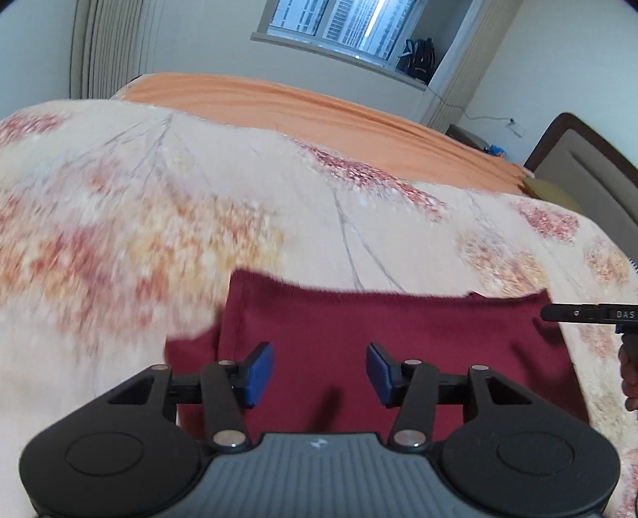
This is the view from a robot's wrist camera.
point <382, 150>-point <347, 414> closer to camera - Point <347, 414>
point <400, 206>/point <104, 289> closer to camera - Point <104, 289>
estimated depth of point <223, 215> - 9.9 in
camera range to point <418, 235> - 13.8 in
